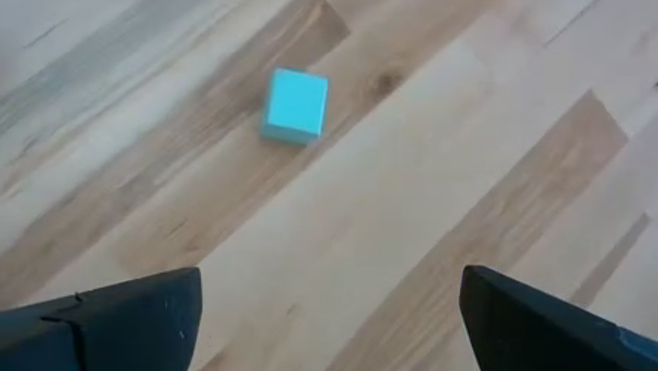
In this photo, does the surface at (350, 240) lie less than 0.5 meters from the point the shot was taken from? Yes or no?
yes

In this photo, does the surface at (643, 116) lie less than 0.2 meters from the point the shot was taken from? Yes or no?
no

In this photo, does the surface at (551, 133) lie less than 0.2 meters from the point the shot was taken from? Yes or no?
no

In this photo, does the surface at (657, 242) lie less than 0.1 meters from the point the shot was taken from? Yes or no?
no

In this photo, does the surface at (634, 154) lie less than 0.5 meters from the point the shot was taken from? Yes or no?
yes

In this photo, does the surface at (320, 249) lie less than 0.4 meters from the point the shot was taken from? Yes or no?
yes

